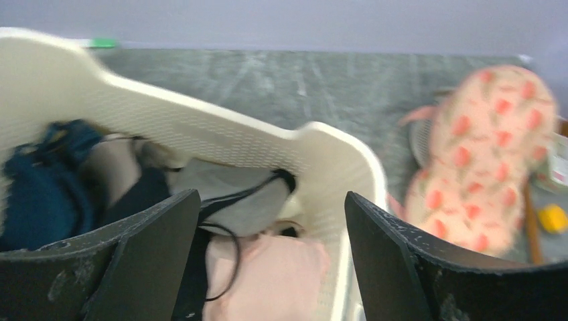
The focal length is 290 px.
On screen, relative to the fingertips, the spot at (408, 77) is higher.
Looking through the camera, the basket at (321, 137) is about 11.0in away.
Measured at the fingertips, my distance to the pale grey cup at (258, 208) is 6.7in.
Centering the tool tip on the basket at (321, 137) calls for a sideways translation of 1.7in right.
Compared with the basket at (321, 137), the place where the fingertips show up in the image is lower.
